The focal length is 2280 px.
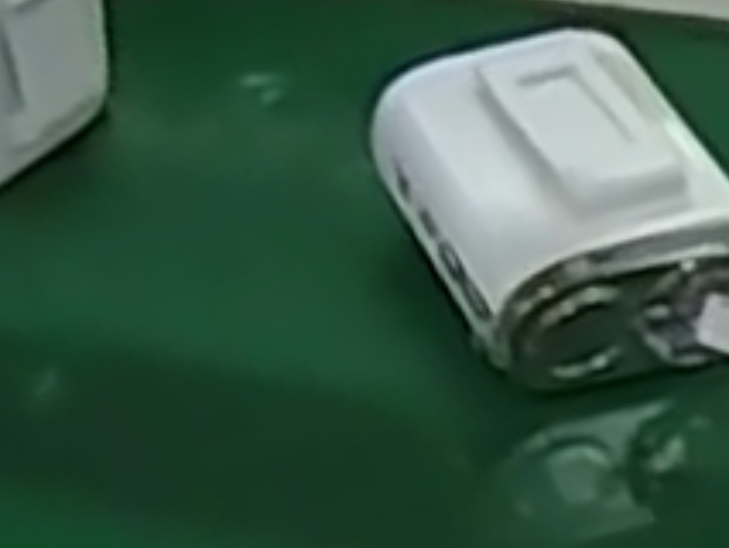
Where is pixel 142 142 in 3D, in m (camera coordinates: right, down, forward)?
(-0.069, -0.041, 0.705)

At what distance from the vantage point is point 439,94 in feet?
1.795

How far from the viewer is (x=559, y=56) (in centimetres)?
54.6

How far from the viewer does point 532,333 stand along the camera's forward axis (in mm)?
518

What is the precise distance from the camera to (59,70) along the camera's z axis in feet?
1.906

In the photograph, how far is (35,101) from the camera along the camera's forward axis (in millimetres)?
577

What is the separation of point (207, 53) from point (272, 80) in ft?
0.073

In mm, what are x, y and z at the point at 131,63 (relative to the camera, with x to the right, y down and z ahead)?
(-72, -66, 709)

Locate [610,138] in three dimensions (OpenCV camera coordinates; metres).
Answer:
(0.055, -0.031, 0.528)

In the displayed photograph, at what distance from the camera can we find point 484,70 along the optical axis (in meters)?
0.541

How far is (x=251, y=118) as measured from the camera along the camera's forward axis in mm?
708

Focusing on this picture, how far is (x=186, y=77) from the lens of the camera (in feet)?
2.332

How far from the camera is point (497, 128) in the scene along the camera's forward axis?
53.4 centimetres
